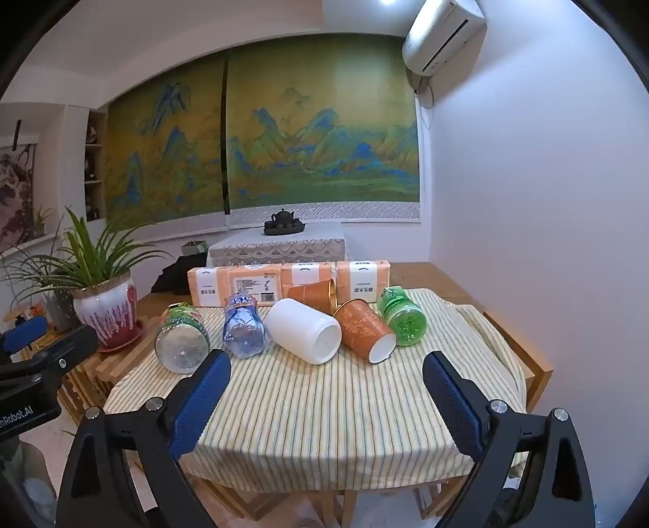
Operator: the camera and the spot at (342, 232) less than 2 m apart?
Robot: yes
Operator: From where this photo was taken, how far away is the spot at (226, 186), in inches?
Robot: 67.8
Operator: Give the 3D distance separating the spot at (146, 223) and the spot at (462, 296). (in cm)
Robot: 253.8
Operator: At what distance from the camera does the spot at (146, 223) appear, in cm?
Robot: 180.5
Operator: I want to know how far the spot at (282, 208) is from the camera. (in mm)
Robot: 1793
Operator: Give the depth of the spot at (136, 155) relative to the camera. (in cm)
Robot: 158.2
